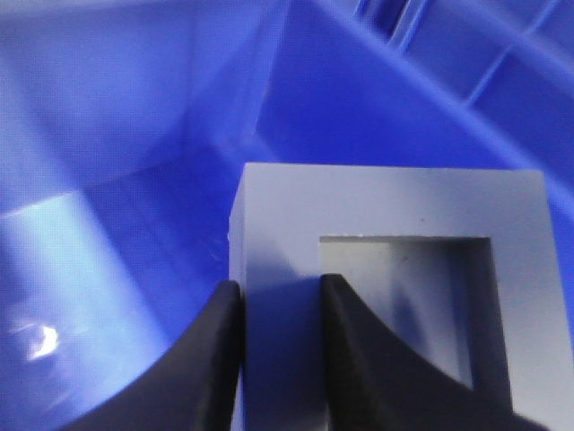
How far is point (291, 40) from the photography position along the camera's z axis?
0.38 meters

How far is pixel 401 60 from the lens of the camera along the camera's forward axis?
31.4cm

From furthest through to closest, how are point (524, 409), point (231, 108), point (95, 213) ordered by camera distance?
point (231, 108), point (95, 213), point (524, 409)

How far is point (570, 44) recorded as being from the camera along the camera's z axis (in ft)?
1.24

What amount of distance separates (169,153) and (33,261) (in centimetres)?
14.7

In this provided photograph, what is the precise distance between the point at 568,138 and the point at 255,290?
40.1 centimetres

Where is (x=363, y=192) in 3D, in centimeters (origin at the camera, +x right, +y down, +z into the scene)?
(2.4, -0.1, 12.1)

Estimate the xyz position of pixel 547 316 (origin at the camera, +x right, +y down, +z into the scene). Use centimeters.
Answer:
(7.5, 3.3, 12.2)

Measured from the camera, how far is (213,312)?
9.6 centimetres

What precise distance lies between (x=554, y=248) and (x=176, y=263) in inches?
11.18

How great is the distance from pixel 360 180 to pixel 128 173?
12.66 inches

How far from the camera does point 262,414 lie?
10.2 cm

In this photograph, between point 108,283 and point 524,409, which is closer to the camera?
point 524,409

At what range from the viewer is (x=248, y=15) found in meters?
0.35

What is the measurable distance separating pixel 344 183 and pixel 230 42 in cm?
27.6

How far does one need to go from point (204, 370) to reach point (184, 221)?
0.32m

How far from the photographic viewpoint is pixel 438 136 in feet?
0.97

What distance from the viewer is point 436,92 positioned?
29.7 centimetres

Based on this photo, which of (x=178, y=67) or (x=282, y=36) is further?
(x=282, y=36)

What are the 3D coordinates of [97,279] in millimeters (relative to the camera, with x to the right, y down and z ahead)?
(-135, 64, 334)

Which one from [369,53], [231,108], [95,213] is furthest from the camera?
[231,108]

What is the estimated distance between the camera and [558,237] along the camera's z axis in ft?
0.85

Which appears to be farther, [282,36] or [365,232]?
[282,36]
